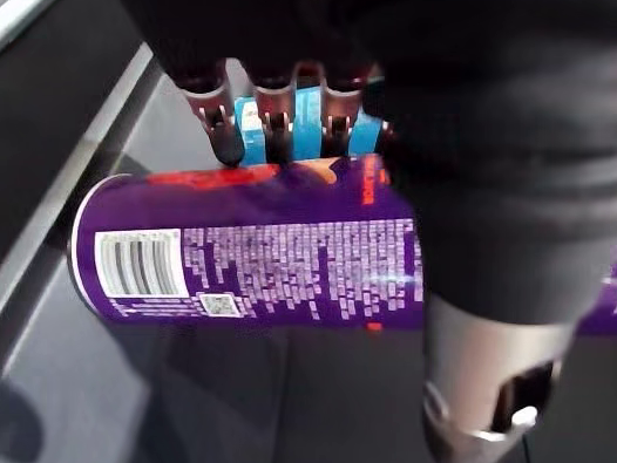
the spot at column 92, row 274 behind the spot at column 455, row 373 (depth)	60 mm.
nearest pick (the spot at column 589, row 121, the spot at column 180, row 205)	The spot at column 589, row 121.
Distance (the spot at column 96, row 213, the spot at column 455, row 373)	126 mm.
